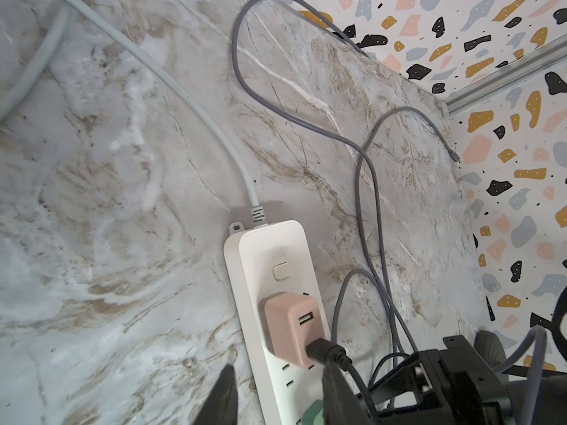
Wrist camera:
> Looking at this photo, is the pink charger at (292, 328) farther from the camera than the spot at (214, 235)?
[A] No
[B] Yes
[A] No
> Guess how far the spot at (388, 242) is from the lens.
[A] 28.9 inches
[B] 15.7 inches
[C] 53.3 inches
[B] 15.7 inches
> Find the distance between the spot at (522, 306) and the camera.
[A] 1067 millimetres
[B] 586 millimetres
[B] 586 millimetres
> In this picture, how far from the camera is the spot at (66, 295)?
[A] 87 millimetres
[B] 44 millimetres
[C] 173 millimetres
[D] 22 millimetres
[C] 173 millimetres
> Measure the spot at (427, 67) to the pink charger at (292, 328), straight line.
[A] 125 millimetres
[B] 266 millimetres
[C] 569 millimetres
[C] 569 millimetres
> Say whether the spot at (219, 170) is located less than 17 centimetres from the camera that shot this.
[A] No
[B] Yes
[A] No
